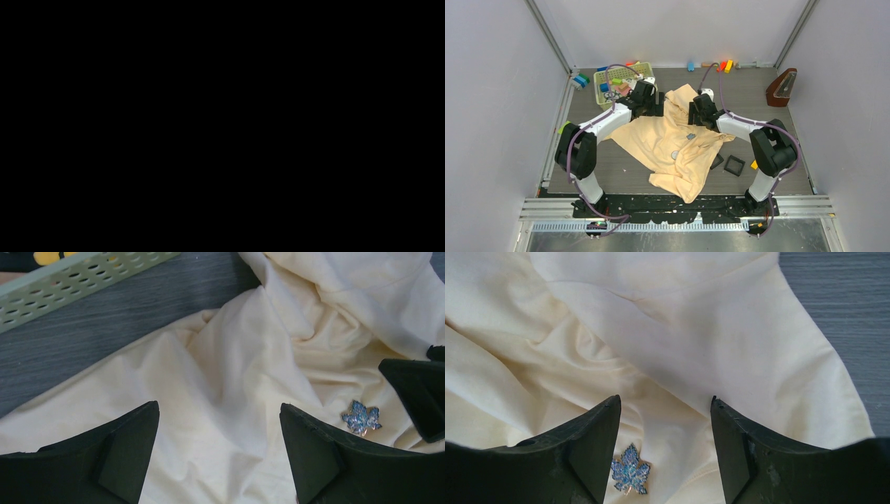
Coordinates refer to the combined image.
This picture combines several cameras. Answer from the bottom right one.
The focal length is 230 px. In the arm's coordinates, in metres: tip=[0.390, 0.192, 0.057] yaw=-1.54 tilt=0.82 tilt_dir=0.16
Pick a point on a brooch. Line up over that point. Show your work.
Brooch: at (630, 476)
Spot straight below the gripper: (672, 395)
Error right in the picture ≈ -0.036 m
Error up in the picture ≈ -0.073 m
Picture right, in the arm's axes = (cos(yaw), sin(yaw)) = (cos(-1.54), sin(-1.54)) = (0.031, -1.000)
Picture up, in the arm's axes = (-sin(yaw), cos(yaw)) = (1.000, 0.031)
Move = error right * picture right + error up * picture up = -0.036 * (0.031, -1.000) + (-0.073) * (1.000, 0.031) = (-0.074, 0.034) m
New position = tip + move = (0.390, 0.192) + (-0.074, 0.034) = (0.316, 0.226) m
Length of the move = sqrt((-0.074)^2 + 0.034^2) = 0.081 m
Lined up already (within 0.02 m)? 0.081 >= 0.02, so no
